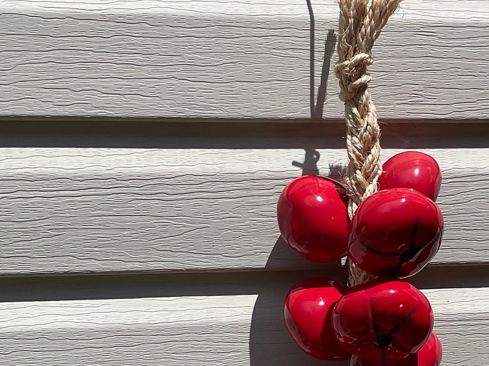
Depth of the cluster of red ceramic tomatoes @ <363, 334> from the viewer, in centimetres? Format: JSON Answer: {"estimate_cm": 68.5}
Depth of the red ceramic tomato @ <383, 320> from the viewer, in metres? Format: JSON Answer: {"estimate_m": 0.681}
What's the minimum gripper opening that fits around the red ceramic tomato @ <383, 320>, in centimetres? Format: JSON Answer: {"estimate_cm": 6.9}
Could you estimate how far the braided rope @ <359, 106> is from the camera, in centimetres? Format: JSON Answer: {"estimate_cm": 72.2}
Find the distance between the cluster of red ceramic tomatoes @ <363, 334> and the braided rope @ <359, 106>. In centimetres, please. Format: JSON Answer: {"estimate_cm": 17.0}
